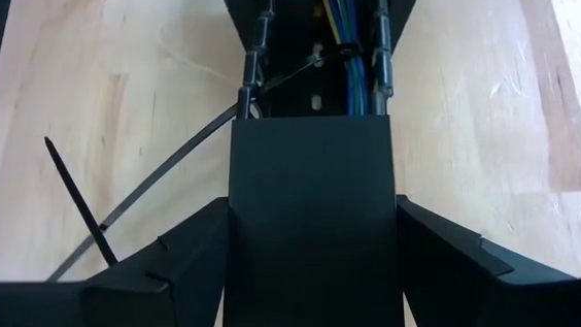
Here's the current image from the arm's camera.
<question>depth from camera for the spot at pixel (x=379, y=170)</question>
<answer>9.2 cm</answer>
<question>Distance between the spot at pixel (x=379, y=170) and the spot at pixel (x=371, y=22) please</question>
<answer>6.8 cm</answer>
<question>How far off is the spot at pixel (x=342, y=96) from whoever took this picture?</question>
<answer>13.8 cm</answer>
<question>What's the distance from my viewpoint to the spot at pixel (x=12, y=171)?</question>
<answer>15.2 cm</answer>
